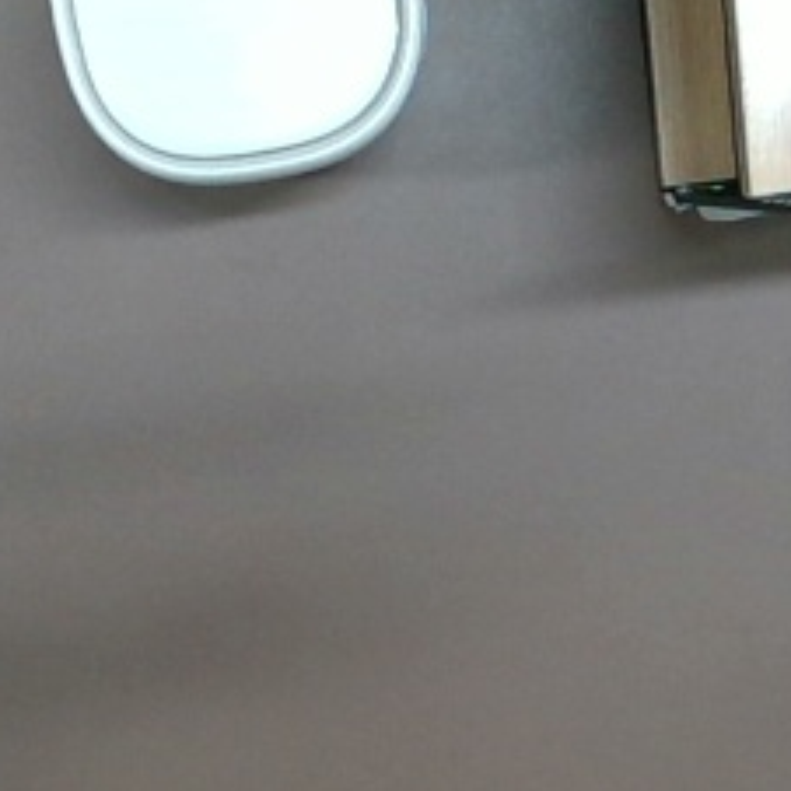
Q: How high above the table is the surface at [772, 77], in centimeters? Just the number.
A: 16.6
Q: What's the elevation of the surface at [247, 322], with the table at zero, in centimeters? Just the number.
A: 0.0
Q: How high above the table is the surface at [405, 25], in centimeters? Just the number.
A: 13.8
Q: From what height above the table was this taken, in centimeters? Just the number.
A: 64.2
